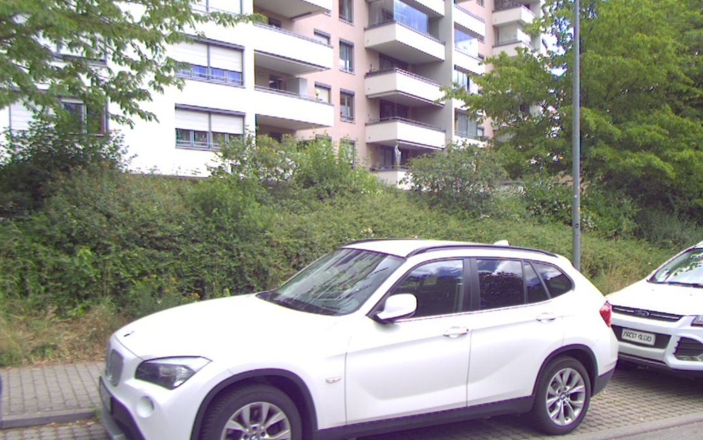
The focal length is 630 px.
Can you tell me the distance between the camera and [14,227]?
8108 mm

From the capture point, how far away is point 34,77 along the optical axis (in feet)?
23.0

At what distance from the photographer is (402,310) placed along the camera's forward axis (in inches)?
172

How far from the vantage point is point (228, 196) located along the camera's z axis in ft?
29.3

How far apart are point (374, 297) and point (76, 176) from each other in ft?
18.8

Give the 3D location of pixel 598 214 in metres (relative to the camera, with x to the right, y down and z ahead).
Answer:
(5.57, -0.12, 14.16)

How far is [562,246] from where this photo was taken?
12.5 metres

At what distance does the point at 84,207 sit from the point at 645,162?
14.0 m

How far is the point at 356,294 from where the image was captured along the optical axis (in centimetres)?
441

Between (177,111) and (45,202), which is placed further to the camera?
(177,111)

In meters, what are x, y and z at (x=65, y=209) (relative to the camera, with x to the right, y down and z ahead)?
(-3.58, -0.13, 7.98)

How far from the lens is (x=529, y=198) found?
14012 mm

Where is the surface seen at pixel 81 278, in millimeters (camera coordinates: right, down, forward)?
(-3327, 700, 7815)

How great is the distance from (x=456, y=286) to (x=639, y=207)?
41.8ft

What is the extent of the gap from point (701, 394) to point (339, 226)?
18.0ft

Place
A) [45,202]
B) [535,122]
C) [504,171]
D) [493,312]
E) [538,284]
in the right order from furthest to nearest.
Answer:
[535,122] → [504,171] → [45,202] → [538,284] → [493,312]

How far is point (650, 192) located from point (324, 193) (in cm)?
1043

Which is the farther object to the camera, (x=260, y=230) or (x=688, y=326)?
(x=260, y=230)

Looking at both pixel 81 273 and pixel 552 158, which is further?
pixel 552 158

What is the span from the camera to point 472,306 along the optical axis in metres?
4.90

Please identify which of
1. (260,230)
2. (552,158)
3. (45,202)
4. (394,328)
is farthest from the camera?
(552,158)

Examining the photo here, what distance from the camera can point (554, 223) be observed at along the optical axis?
45.2 feet

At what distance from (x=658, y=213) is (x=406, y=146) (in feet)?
89.2
